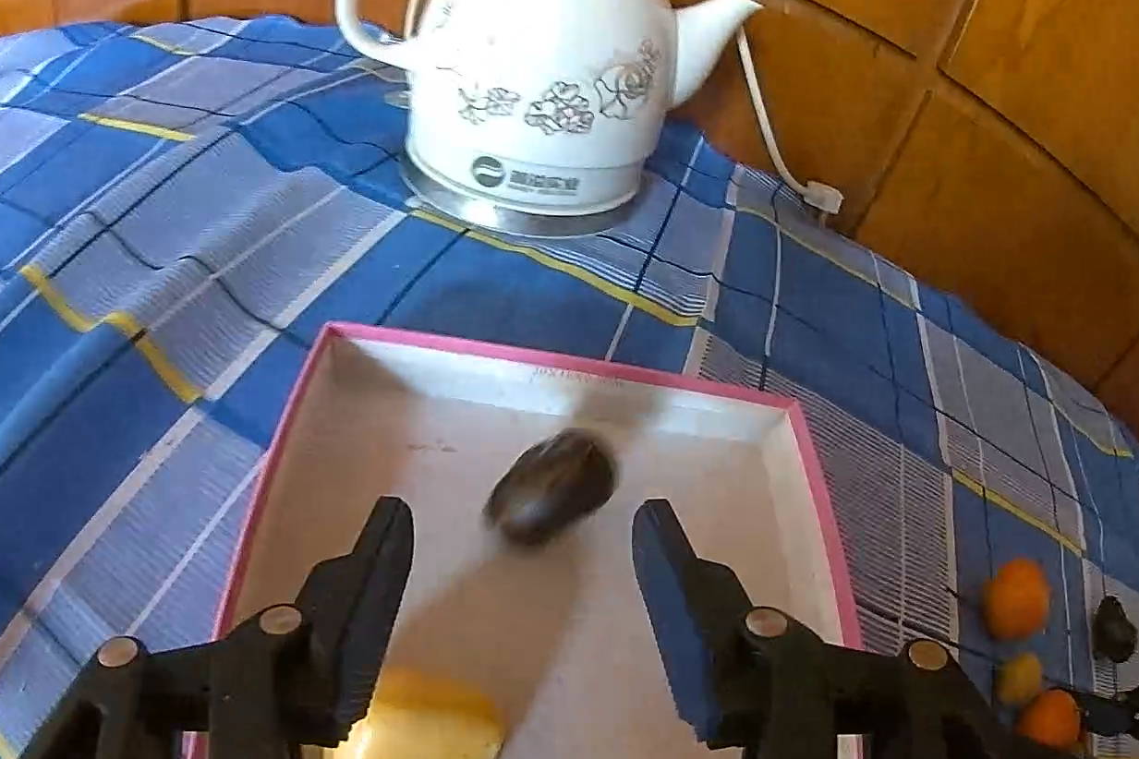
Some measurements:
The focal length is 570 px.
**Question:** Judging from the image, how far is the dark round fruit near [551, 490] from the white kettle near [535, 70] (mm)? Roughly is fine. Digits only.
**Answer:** 188

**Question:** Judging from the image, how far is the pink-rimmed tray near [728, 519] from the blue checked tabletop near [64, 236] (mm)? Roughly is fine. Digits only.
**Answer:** 336

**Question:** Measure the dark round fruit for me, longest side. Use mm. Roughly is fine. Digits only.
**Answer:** 48

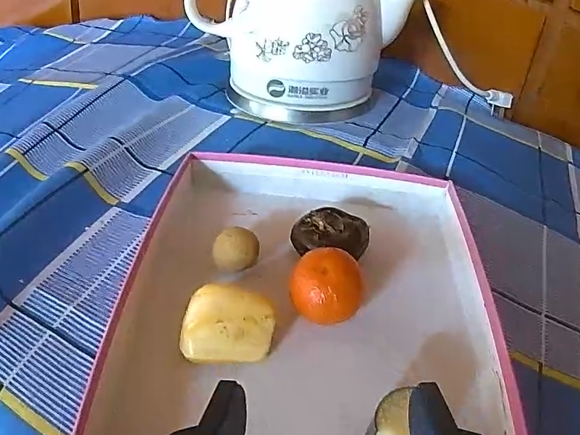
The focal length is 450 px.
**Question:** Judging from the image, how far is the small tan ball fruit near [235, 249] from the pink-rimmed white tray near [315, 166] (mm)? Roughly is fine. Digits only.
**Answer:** 92

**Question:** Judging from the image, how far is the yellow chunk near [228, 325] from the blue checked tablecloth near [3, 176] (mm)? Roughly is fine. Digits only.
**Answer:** 248

